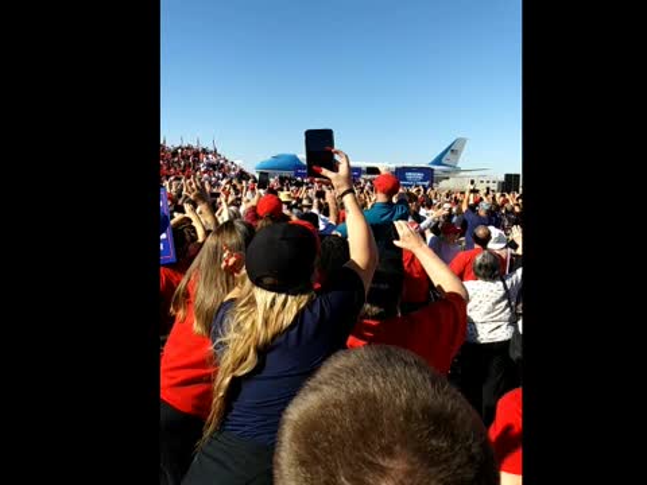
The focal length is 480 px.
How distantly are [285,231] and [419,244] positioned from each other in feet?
2.51

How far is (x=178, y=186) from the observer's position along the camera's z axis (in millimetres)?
9312

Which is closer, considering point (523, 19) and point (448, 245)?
point (523, 19)

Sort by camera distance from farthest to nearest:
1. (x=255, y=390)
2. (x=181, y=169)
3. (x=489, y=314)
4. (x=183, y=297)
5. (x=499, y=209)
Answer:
(x=181, y=169)
(x=499, y=209)
(x=489, y=314)
(x=183, y=297)
(x=255, y=390)

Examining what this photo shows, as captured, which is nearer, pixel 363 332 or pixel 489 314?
pixel 363 332

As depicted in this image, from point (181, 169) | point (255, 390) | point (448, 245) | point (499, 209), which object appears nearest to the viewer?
point (255, 390)

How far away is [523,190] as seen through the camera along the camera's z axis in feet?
3.06

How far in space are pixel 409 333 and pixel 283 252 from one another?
65 cm

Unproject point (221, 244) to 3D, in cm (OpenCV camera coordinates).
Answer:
(-55, 1, 264)

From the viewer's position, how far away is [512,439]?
1.43 meters

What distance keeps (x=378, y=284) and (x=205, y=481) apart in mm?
1514

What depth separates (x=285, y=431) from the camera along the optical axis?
0.90 m

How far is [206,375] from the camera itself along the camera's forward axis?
218 cm

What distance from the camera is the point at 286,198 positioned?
29.0ft

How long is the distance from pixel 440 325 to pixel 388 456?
1258 mm

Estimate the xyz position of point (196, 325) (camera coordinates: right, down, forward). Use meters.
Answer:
(-0.59, 0.38, 2.25)

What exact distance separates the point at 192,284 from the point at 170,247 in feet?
3.29

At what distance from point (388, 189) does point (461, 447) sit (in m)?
3.64

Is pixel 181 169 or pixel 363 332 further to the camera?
pixel 181 169

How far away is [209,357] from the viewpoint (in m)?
2.05

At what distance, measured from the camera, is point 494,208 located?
44.7 feet

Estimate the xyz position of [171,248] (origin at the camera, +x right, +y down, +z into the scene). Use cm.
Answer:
(-111, 4, 356)

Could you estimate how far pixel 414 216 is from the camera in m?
8.64
